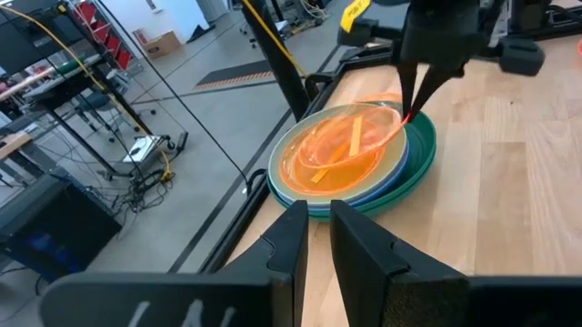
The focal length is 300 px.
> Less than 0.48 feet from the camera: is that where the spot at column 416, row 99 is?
no
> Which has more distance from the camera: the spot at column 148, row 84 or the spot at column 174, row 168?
That would be the spot at column 148, row 84.
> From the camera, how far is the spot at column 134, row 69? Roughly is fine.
Approximately 19 feet.
